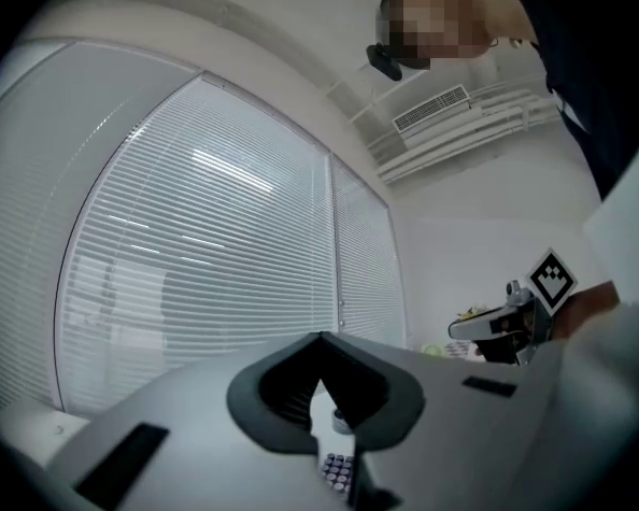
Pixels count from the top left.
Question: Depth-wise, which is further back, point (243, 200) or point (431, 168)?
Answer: point (431, 168)

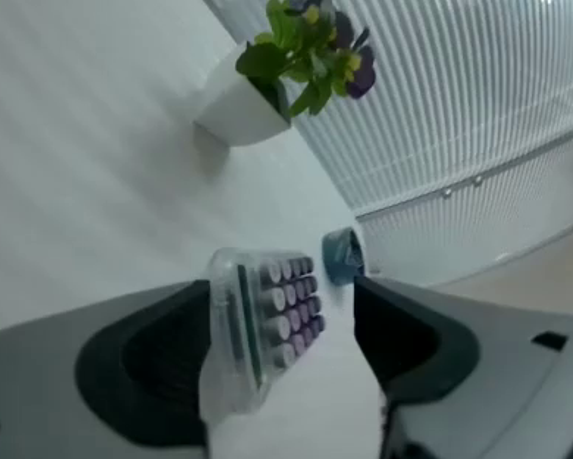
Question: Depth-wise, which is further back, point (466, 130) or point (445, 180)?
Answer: point (445, 180)

